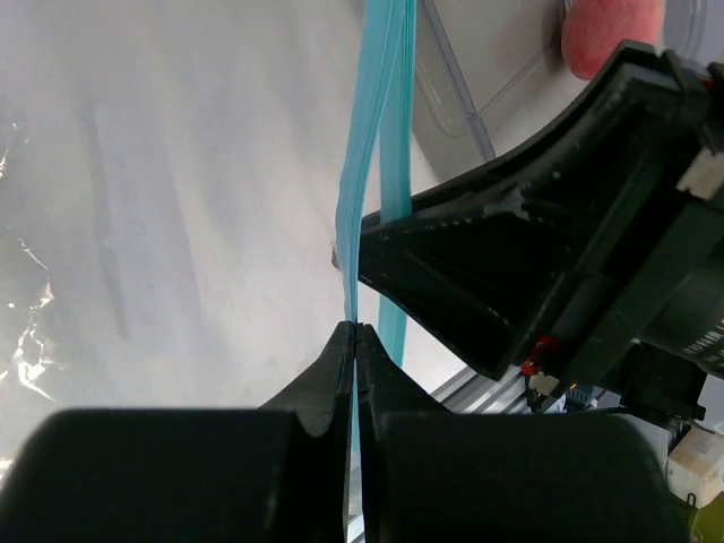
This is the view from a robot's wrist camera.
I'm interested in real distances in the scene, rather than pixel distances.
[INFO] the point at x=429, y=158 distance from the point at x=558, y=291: 0.234 m
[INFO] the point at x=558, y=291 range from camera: 0.131 m
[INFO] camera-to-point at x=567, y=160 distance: 0.112 m
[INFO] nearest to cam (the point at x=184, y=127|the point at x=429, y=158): the point at x=184, y=127
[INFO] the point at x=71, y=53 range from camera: 0.203 m
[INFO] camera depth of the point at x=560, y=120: 0.143 m
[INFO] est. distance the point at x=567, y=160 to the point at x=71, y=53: 0.221 m
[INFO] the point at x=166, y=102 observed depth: 0.229 m
